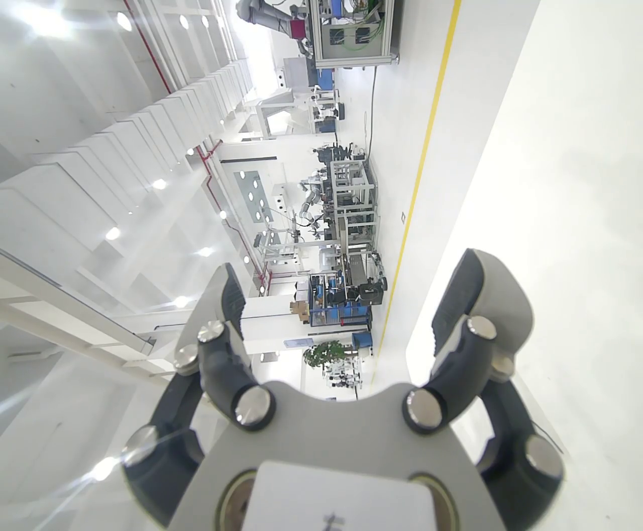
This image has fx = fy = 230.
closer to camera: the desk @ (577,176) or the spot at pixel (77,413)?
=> The desk @ (577,176).
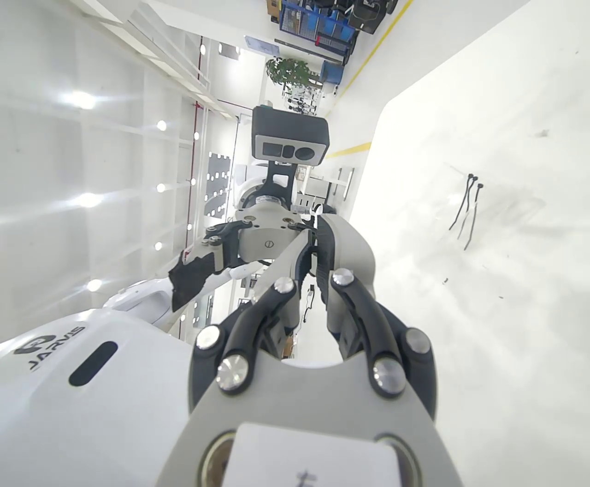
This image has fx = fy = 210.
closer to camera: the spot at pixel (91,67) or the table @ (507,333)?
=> The table @ (507,333).
